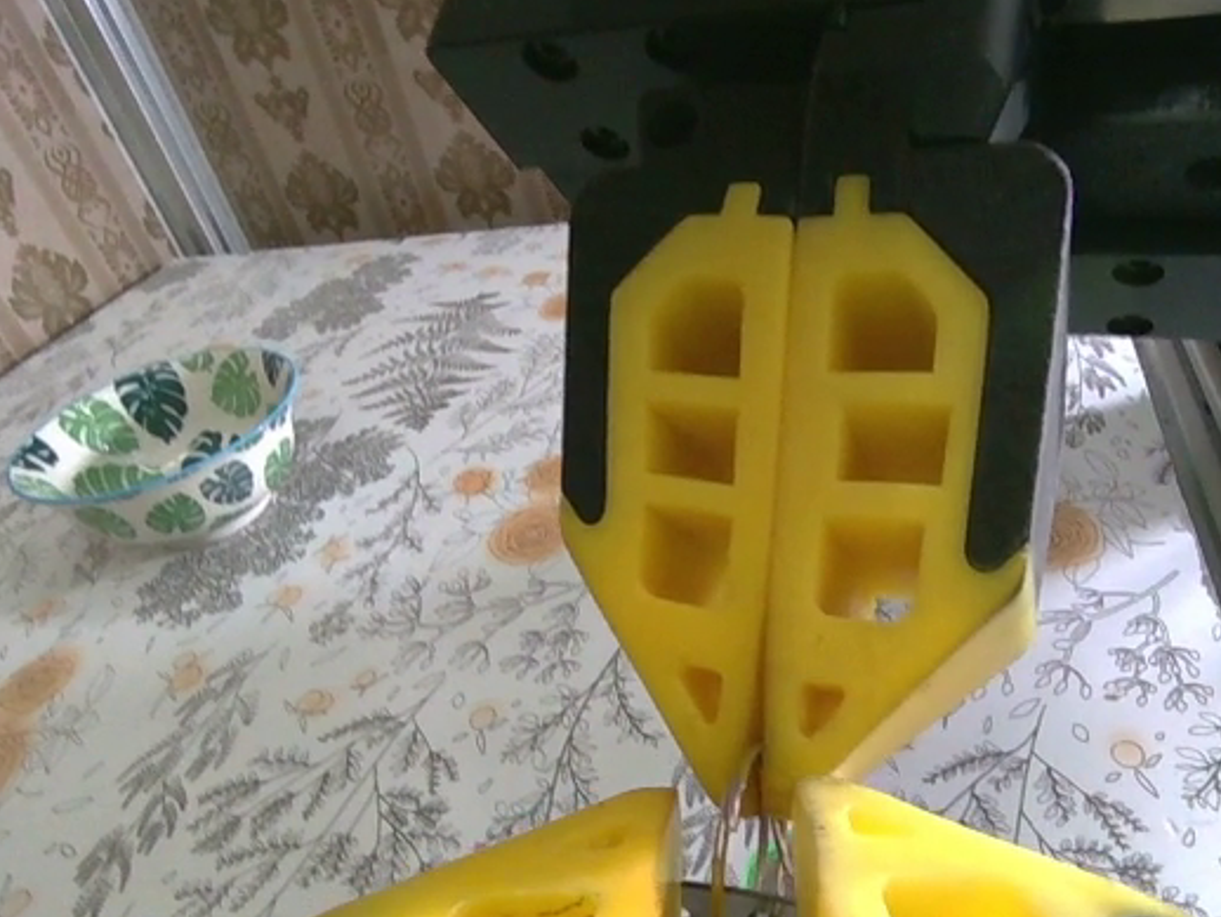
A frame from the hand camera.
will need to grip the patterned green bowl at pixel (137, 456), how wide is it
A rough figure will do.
~5 inches
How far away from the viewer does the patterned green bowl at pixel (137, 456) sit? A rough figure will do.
~17 inches
